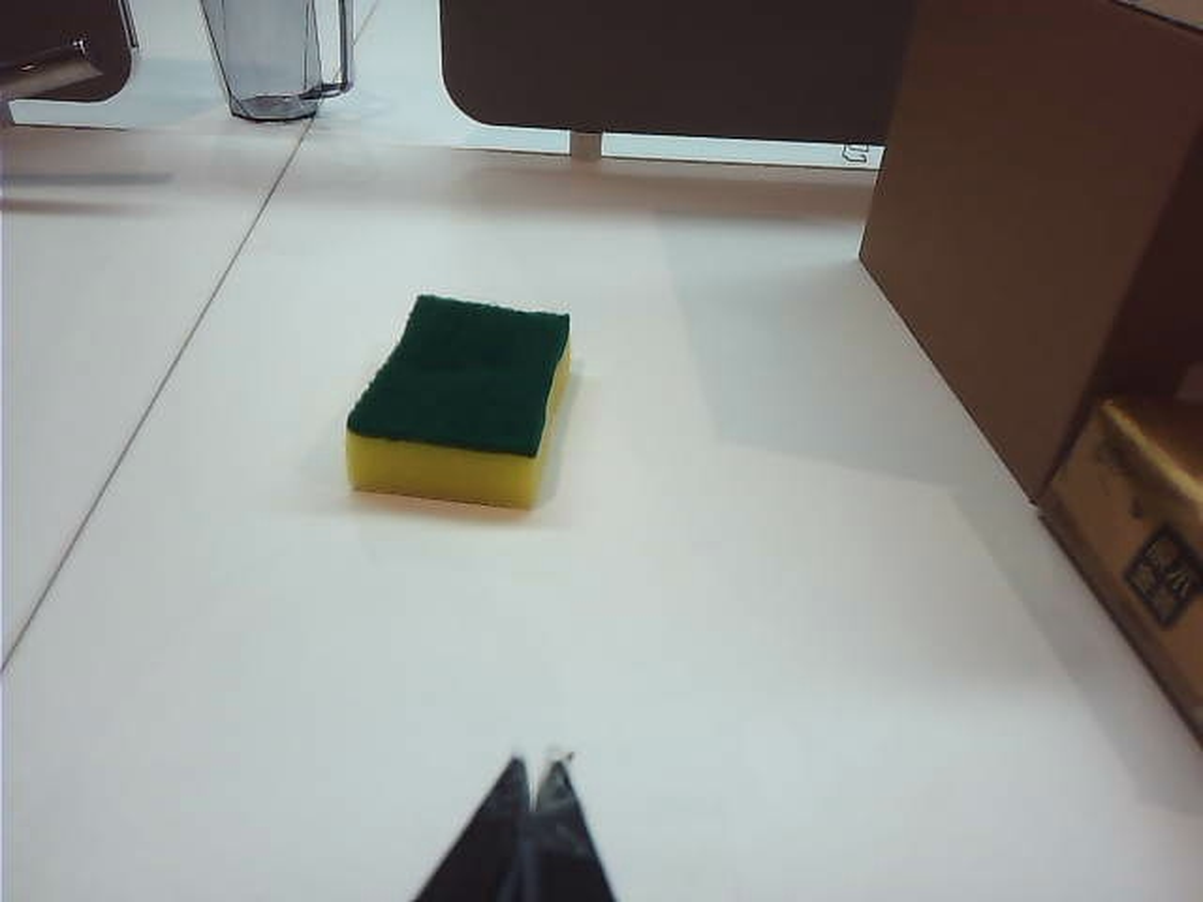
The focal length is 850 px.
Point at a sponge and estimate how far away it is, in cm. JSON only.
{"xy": [448, 423], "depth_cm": 31.3}
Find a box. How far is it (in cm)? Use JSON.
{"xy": [1034, 235], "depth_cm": 34.6}
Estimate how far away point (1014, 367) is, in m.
0.361
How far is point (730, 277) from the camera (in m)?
0.497
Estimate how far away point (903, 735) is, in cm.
25.4
